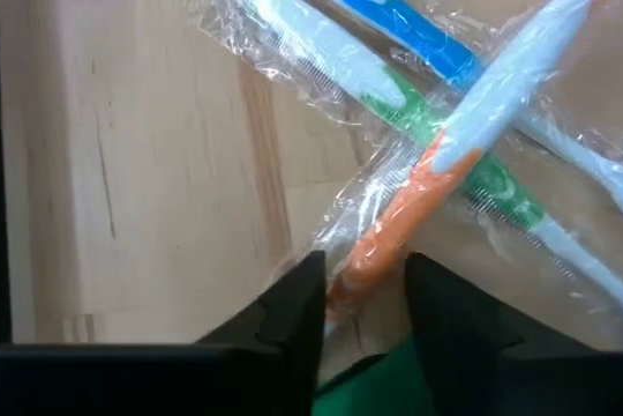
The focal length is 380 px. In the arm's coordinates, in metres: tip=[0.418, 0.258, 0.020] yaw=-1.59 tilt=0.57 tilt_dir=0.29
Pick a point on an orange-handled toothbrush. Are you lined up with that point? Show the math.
Orange-handled toothbrush: pixel (397, 225)
Spot straight below the gripper: (370, 276)
Error right in the picture ~ 0.009 m
Error up in the picture ~ 0.011 m
Picture right, in the arm's axes = (cos(yaw), sin(yaw)) = (cos(-1.59), sin(-1.59)) = (-0.019, -1.000)
Picture up, in the arm's axes = (-sin(yaw), cos(yaw)) = (1.000, -0.019)
Move = error right * picture right + error up * picture up = 0.009 * (-0.019, -1.000) + 0.011 * (1.000, -0.019) = (0.011, -0.009) m
Target = tip + move = (0.418, 0.258) + (0.011, -0.009) = (0.429, 0.249) m
Length of the move = sqrt(0.011**2 + (-0.009)**2) = 0.014 m
Lined up (within 0.02 m)? 0.014 < 0.02, so yes
